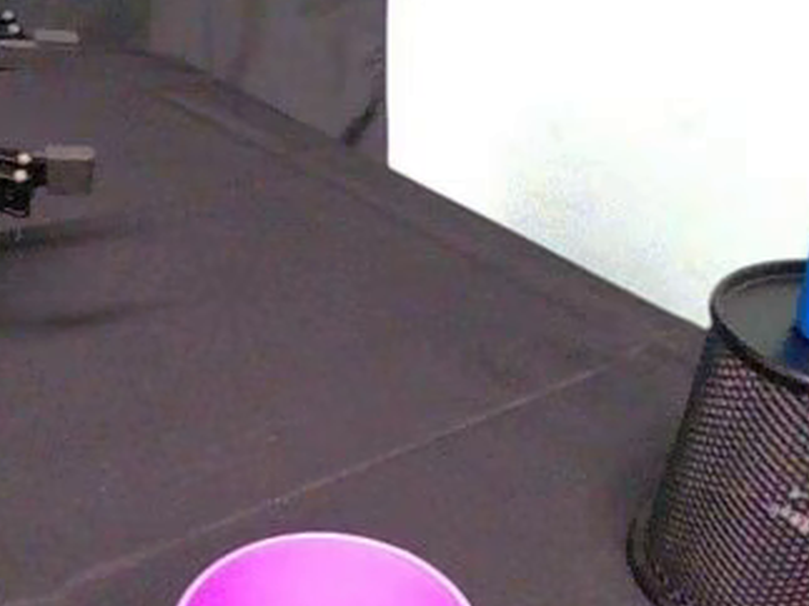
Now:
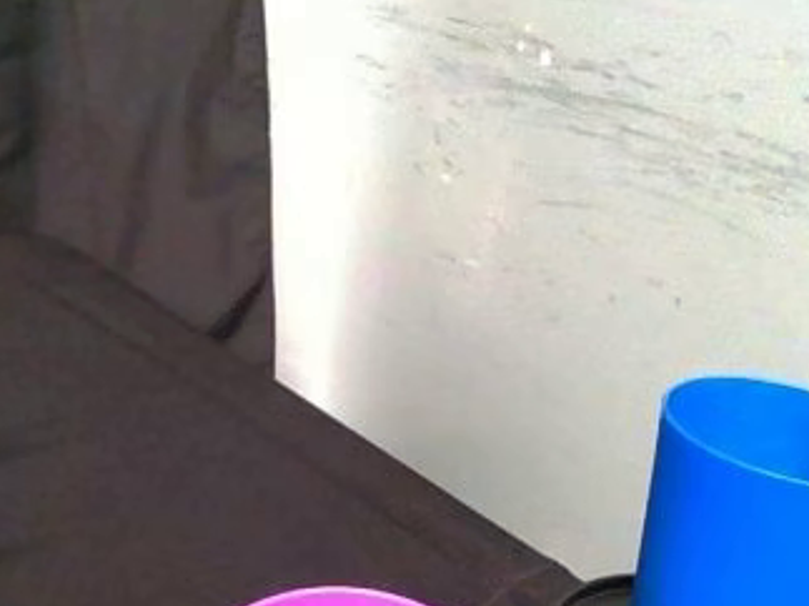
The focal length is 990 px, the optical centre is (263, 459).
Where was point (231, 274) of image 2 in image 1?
[345, 96]
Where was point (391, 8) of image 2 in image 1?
out of view
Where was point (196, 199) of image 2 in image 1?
[311, 15]
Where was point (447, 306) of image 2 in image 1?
[571, 124]
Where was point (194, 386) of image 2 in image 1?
[317, 178]
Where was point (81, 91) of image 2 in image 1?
out of view
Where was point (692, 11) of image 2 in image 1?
out of view
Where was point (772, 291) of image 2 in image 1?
out of view
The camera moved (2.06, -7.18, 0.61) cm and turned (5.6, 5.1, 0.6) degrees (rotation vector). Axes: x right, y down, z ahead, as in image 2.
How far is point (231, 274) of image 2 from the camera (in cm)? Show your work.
Same point in image 1: (345, 96)
Lens distortion: small
With the camera's turn undone = (345, 96) rotated by (-5.6, -5.1, -0.6) degrees = (252, 203)
Parallax in y = 203 - 274 = -71 px
Pixels from centre = 203 - 459 = -256 px
Depth = (focal length * move down - pixels from centre * move ahead) / parallax = (990 * (-7.18) - (-256) * 0.61) / (-71) = (-7108.2 - (-156.16)) / (-71) = -6952.04 / (-71) = 97.9 cm
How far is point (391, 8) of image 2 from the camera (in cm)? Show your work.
Same point in image 1: out of view, so can't triangulate
Estimated depth ≈ 87.5 cm
